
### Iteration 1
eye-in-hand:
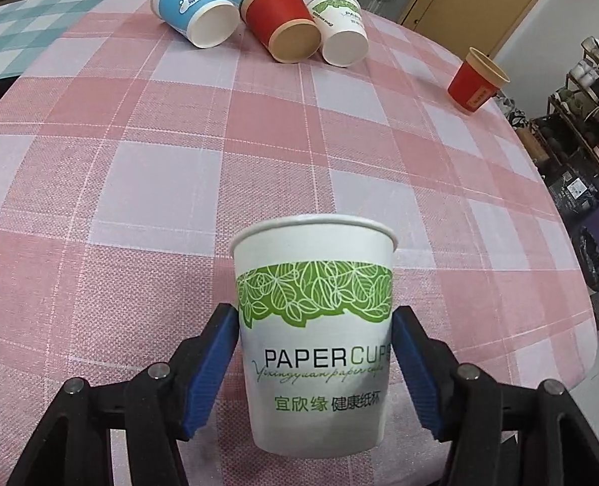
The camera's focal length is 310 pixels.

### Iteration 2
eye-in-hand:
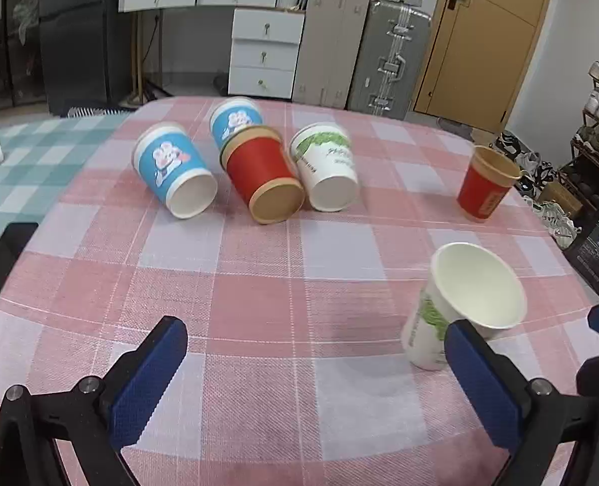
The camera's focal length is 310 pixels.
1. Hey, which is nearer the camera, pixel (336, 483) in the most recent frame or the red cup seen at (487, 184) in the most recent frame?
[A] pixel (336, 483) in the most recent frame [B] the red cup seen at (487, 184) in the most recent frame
[A]
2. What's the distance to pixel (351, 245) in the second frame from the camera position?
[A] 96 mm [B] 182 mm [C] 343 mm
[C]
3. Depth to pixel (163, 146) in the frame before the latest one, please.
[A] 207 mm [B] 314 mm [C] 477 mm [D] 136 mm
[A]
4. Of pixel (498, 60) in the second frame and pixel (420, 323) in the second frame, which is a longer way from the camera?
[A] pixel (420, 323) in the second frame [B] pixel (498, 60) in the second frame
[B]
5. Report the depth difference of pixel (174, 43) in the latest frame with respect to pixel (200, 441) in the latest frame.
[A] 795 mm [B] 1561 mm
[B]
